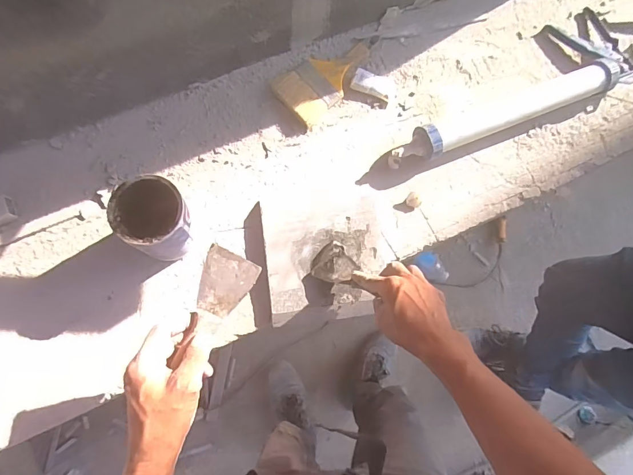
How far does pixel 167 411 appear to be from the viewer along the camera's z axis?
365 millimetres

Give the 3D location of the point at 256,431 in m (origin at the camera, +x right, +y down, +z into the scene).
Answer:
(-0.205, 0.666, 1.337)

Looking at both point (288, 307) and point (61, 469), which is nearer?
point (288, 307)

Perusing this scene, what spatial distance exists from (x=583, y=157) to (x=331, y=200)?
0.499m

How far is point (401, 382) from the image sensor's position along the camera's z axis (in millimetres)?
1221

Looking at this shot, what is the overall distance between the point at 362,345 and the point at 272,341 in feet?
1.029

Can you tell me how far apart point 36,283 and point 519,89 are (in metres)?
0.933

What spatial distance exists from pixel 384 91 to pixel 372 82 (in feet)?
0.091

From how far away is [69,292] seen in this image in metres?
0.626

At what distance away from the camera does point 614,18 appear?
83.0 cm

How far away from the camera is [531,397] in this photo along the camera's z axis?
3.529 ft

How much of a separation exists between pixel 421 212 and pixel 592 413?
1.216 meters

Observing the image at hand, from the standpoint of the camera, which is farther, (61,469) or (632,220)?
(632,220)

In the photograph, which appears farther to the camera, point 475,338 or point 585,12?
point 475,338

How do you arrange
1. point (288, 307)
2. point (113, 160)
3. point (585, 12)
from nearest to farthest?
point (288, 307) → point (113, 160) → point (585, 12)

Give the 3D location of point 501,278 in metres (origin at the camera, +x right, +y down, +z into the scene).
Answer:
(0.700, 0.155, 1.474)

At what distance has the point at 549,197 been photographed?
156.5 cm

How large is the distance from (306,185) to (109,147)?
0.355 metres

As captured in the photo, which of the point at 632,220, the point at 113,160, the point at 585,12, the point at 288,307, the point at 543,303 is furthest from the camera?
the point at 632,220

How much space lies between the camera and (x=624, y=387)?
0.755m

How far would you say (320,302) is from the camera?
62.3cm

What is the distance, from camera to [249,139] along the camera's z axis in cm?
70.7

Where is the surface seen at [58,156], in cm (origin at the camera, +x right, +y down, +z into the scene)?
(-44.4, -14.0, 67.1)
